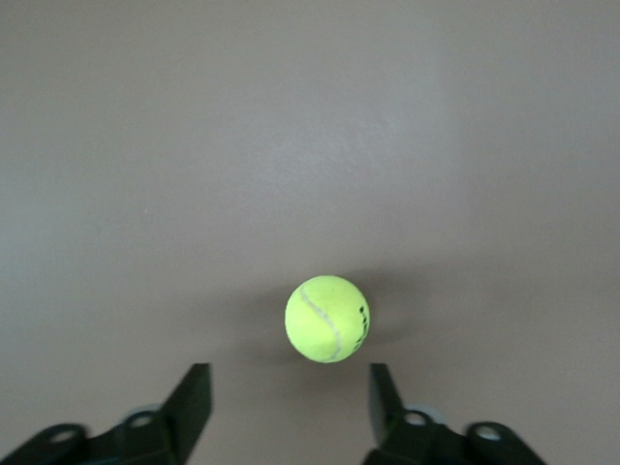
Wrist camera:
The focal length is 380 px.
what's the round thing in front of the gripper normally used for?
It's normally hit back and forth with rackets in a game of tennis.
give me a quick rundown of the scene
A single ball sits on a plain grey surface, with soft shadows around it. Two black gripper fingers come in from the bottom edge, one on each side, and nothing else is on the surface.
how far the spot at (443, 183) from the tennis ball at pixel (327, 318)
Report lengths in millimetres. Roughly is fine.
145 millimetres.
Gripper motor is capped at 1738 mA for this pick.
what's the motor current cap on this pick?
1738 mA
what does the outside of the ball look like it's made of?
It looks like fuzzy felt.
Taking 600 millimetres as the threshold, is the tennis ball at pixel (327, 318) beyond it from the camera?
No.
